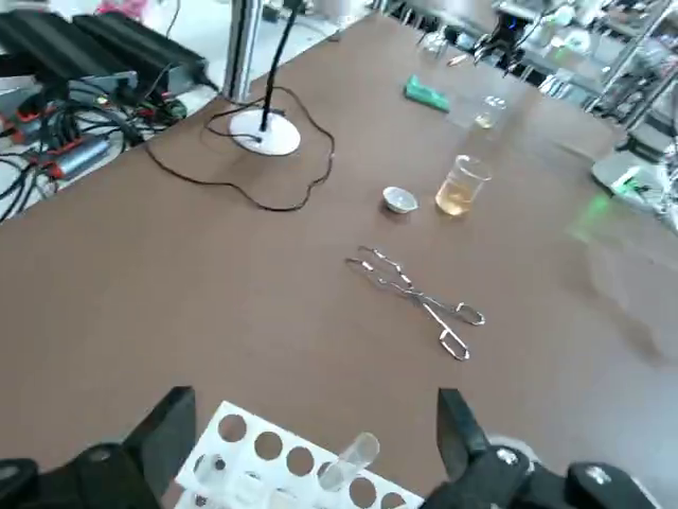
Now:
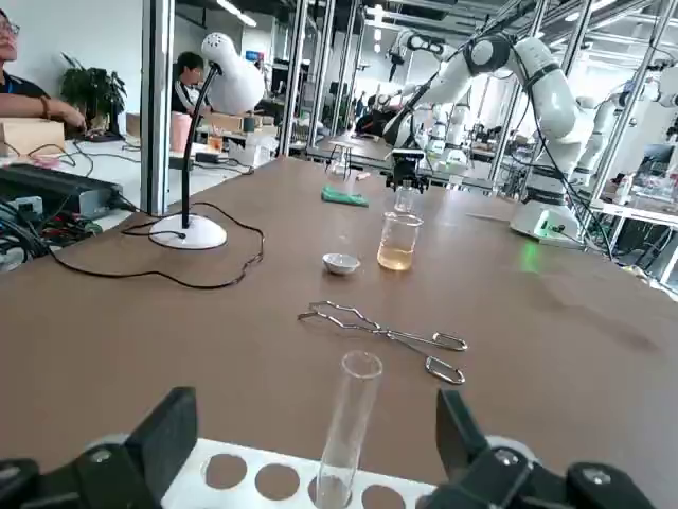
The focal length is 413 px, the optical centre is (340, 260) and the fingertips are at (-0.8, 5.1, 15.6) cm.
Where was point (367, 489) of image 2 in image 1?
[355, 480]
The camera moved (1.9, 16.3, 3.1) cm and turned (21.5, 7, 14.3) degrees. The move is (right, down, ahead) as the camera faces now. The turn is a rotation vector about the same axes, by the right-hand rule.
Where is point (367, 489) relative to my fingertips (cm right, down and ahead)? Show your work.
Same point in image 1: (355, 480)
Lens distortion: small
With the camera's turn undone = (355, 480) rotated by (-21.5, -7, -14.3) degrees = (397, 730)
Disparity in y = 730 - 489 = 241 px
Pixels from centre = 730 - 260 = 470 px
Depth = (focal length · move down - pixels from centre · move ahead) / disparity = (413 · 16.3 - 470 · 3.1) / 241 = (6731.9 - 1457) / 241 = 5274.9 / 241 = 21.9 cm
Right of the camera ≈ 1.4 cm
Down from the camera ≈ 12.3 cm
Offset = (right, down, depth) - fingertips = (1.4, 12.3, 21.9) - (-0.8, 5.1, 15.6) = (2.2, 7.2, 6.3) cm
Would closing now pinch that exact spot? no
